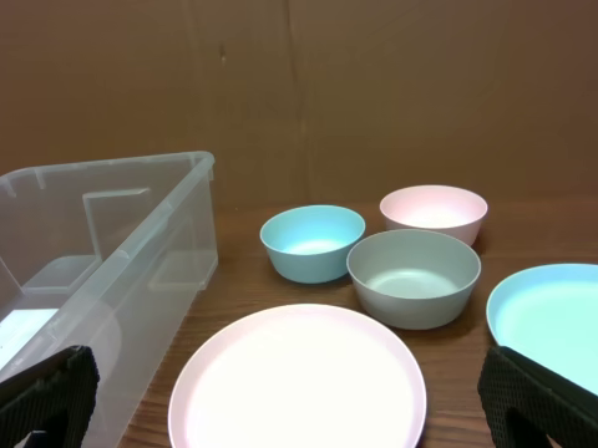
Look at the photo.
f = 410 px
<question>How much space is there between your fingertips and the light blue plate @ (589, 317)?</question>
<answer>~36.6 cm</answer>
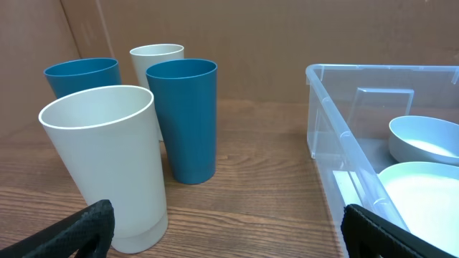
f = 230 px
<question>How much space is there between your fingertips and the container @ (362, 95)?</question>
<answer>~39.1 cm</answer>
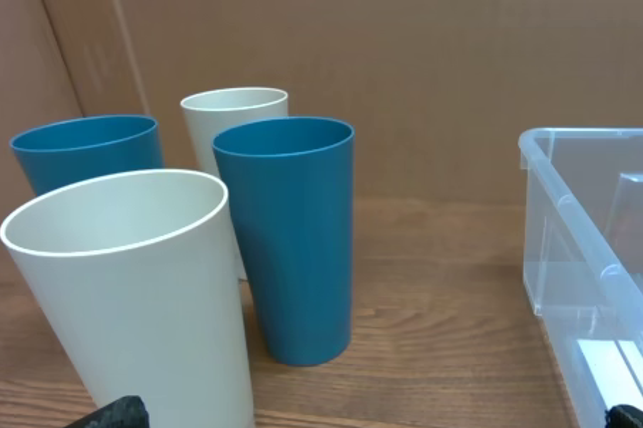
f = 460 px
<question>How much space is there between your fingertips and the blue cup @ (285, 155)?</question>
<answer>~19.0 cm</answer>
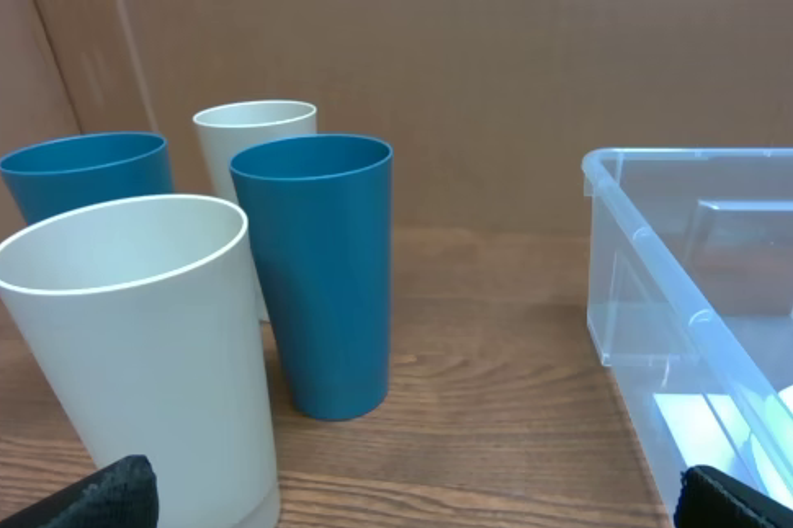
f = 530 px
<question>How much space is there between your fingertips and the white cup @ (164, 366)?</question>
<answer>~13.0 cm</answer>
